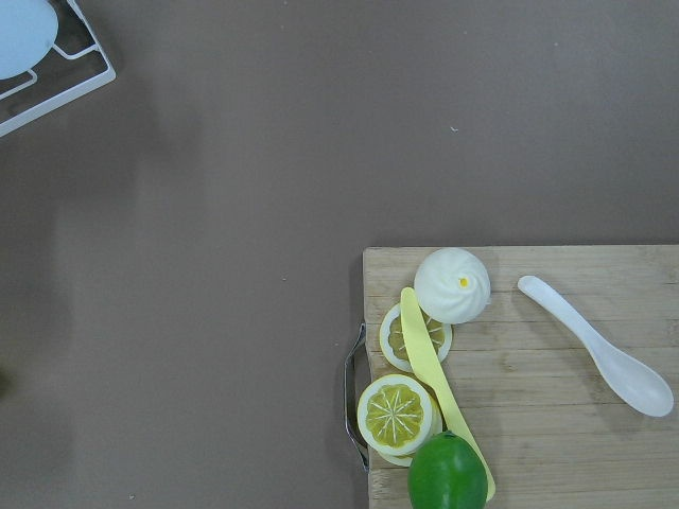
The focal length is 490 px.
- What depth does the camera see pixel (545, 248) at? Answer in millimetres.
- About 416 mm.
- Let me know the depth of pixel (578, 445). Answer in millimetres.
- Pixel (578, 445) sits about 393 mm away.
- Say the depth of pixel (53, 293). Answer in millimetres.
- It's 403 mm away.
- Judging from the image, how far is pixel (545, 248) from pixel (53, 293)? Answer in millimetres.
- 409 mm or so.
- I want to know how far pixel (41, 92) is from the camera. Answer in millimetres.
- About 423 mm from the camera.
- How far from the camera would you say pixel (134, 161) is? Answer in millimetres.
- Maybe 423 mm.
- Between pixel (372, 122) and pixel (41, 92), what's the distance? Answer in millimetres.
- They're about 287 mm apart.
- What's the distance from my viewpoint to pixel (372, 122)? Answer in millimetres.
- The camera is 439 mm from pixel (372, 122).
